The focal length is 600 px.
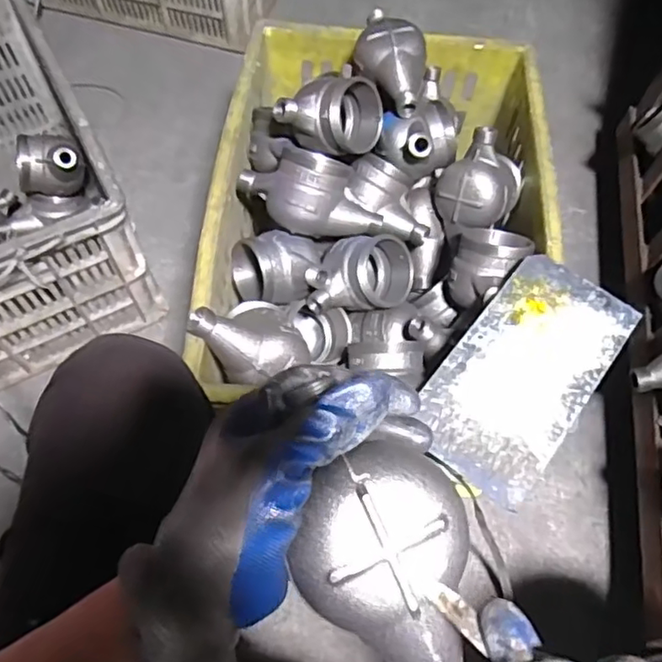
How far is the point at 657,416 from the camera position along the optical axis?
706 mm

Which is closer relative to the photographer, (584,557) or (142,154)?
(584,557)

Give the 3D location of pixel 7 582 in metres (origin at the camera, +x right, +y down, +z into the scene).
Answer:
(-0.197, 0.153, 0.367)

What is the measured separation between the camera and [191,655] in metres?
0.24

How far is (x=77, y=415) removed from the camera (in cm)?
39.5

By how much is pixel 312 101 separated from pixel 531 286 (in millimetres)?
297

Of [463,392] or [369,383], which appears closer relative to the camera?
[369,383]

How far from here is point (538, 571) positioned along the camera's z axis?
30.45 inches

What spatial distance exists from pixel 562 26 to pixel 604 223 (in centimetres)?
45.7

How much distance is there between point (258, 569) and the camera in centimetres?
24.6

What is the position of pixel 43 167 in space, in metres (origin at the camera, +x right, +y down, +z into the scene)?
(-0.387, -0.220, 0.813)

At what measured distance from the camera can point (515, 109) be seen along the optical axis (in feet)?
2.47

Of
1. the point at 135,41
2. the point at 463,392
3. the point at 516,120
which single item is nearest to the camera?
the point at 463,392

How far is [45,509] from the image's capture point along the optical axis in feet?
1.25

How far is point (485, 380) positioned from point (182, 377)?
27.4 cm

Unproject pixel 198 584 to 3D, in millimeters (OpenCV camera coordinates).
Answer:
(-52, 99, 237)

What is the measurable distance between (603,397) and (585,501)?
0.512 ft

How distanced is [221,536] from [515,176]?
0.61 metres

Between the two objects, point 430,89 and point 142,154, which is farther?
point 142,154

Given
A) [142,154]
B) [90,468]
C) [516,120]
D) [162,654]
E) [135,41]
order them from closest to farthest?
[162,654], [90,468], [516,120], [142,154], [135,41]

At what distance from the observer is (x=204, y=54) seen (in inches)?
48.14

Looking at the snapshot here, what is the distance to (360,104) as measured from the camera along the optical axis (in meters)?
0.68

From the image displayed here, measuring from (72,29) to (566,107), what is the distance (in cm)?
95.8
